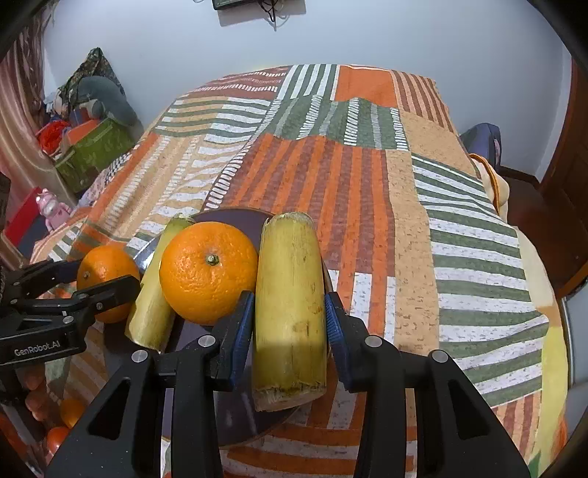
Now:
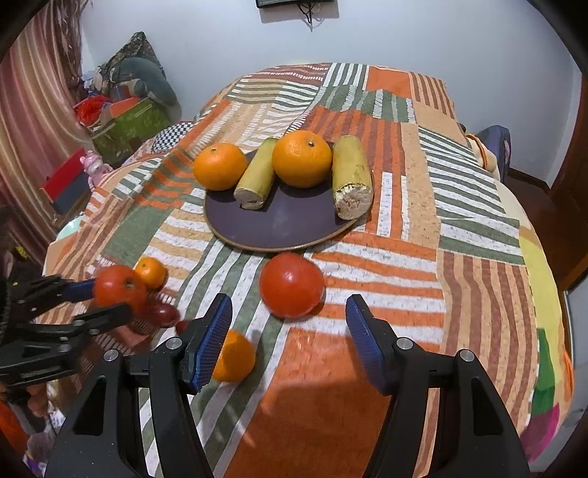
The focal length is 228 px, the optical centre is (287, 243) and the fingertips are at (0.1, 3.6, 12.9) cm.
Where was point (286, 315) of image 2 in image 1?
out of view
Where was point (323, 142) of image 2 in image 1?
[238, 245]
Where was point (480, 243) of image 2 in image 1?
[493, 387]
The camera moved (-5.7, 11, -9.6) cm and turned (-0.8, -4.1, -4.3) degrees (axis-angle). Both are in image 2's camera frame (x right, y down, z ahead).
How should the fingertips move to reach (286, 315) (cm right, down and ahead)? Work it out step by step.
In image 1: out of view, so can't triangulate
Depth by eye ≈ 14.8 cm
Right of the camera = (x - centre x) · depth / focal length = (286 - 287) · 14.8 / 228 = -0.1 cm
Down from the camera = (y - centre y) · depth / focal length = (315 - 243) · 14.8 / 228 = 4.7 cm
Offset = (right, down, depth) - fingertips = (-0.1, 4.7, 14.8) - (0.1, 3.6, 12.9) = (-0.2, 1.1, 1.9) cm
Between the fingers? no
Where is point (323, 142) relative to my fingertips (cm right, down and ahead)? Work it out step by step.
In image 1: (238, 245)
Lens distortion: too large to triangulate
Depth by eye ≈ 22.5 cm
Right of the camera ≈ 3.8 cm
Down from the camera ≈ -10.9 cm
Offset = (right, down, depth) - fingertips = (3.8, -10.9, 22.5) - (0.1, 3.6, 12.9) = (3.7, -14.5, 9.6) cm
Between the fingers? no
